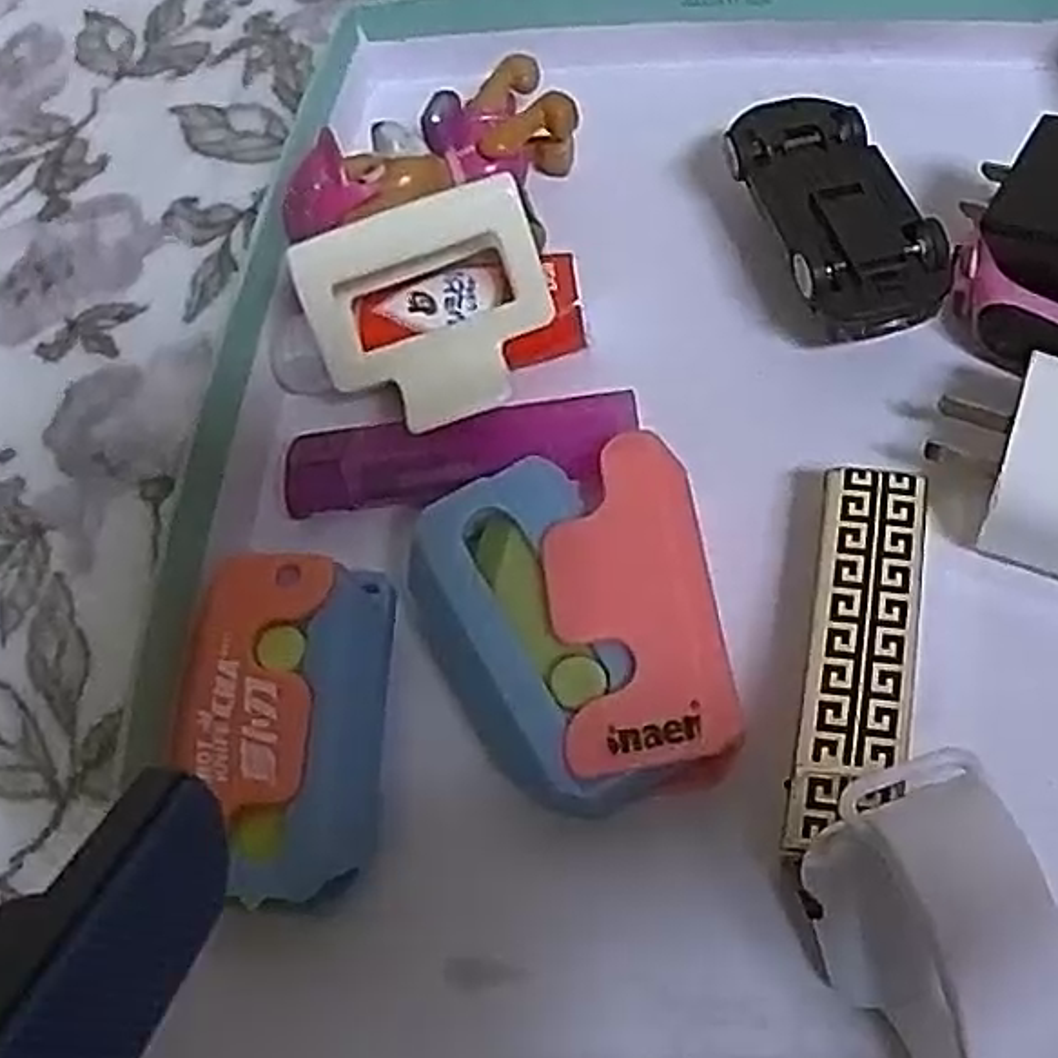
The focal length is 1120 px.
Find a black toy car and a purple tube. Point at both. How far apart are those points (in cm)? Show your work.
Black toy car: at (830, 213), depth ≈ 24.7 cm
Purple tube: at (458, 450), depth ≈ 23.6 cm
Gap across the image ≈ 9.7 cm
Depth gap = 24.7 − 23.6 = 1.1 cm
Distance = √(gap across the image² + depth gap²) = √(9.7² + 1.1²) = 9.8 cm
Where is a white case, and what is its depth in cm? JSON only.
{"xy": [955, 940], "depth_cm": 13.9}
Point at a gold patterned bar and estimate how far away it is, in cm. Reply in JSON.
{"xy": [859, 643], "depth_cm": 20.2}
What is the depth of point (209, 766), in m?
0.188
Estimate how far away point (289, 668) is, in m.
0.202
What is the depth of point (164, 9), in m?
0.367
